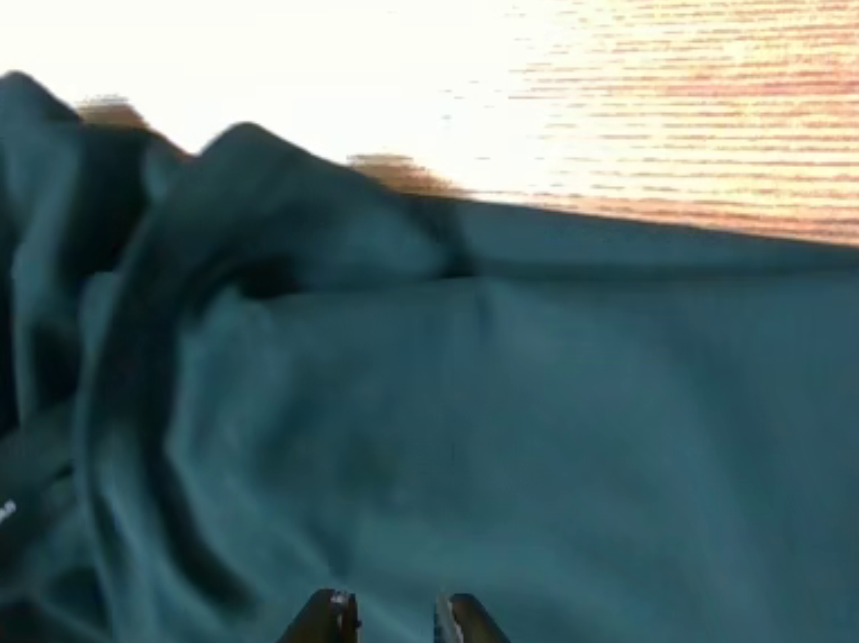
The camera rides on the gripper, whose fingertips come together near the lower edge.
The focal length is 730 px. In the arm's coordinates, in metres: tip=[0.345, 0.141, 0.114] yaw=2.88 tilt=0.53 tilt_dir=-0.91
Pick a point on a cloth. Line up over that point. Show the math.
Cloth: pixel (372, 392)
Spot straight below the gripper: (578, 435)
Error right in the image ≈ -0.063 m
Error up in the image ≈ 0.008 m
Image right, in the arm's axes = (cos(yaw), sin(yaw)) = (cos(2.88), sin(2.88)) = (-0.966, 0.259)
Image up, in the arm's axes = (-sin(yaw), cos(yaw)) = (-0.259, -0.966)
Move = error right × image right + error up × image up = -0.063 × (-0.966, 0.259) + 0.008 × (-0.259, -0.966) = (0.059, -0.024) m
New position = tip + move = (0.345, 0.141) + (0.059, -0.024) = (0.404, 0.117) m
Length of the move = √(0.059² + (-0.024)²) = 0.064 m
Lined up before the move (within 0.02 m)? 0.064 ≥ 0.02, so no
